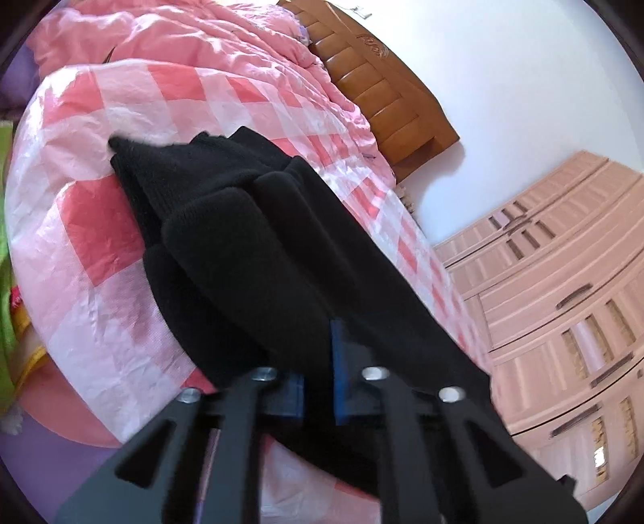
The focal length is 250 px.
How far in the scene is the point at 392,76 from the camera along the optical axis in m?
1.28

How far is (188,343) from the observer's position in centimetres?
9.9

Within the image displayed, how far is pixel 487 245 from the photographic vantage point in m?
1.38

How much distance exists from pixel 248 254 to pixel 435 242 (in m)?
2.07

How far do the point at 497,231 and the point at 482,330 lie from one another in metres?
0.81

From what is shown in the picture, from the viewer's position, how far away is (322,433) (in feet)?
0.35

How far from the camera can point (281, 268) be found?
10.5cm

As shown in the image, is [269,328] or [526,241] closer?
[269,328]

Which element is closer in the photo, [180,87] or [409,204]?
[180,87]

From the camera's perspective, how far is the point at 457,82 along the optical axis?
1226 mm

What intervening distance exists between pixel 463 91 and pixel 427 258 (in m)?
1.63

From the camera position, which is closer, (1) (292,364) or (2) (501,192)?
(1) (292,364)

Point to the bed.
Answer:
[101, 226]

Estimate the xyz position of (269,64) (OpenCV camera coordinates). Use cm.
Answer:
(-13.2, -50.2, 46.2)

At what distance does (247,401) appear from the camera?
64mm

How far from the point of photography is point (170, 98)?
14.5 cm

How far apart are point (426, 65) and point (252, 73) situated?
1613 millimetres

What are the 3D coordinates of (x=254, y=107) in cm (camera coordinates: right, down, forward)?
(-8.1, -19.1, 25.0)
